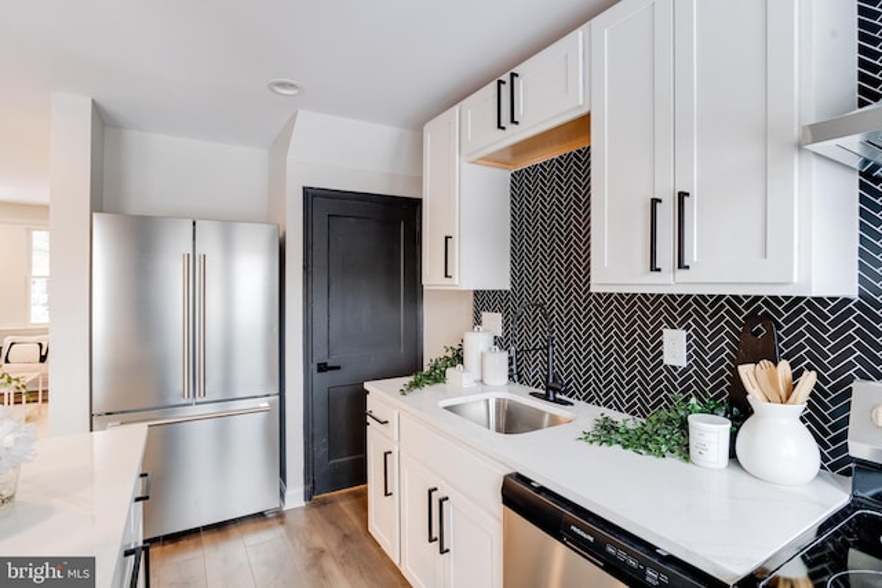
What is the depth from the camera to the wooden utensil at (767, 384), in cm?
126.9
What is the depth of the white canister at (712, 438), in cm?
127.4
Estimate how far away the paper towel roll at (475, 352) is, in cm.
240.2
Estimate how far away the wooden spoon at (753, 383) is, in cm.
127.5
